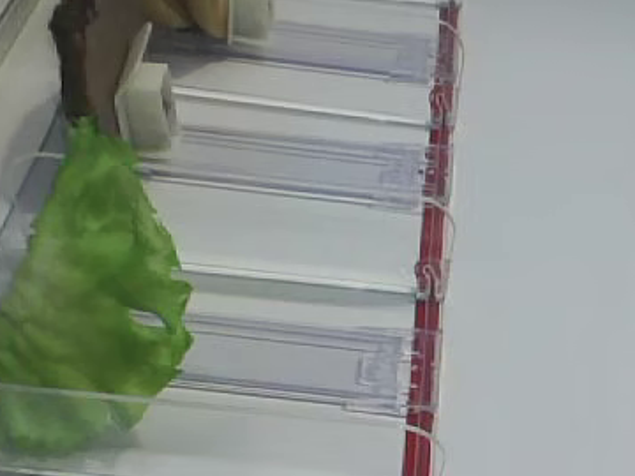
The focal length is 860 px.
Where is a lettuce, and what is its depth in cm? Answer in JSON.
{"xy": [82, 321], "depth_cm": 29.0}
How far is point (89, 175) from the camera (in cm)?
27.8
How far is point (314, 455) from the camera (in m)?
0.325
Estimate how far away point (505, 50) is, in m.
0.493
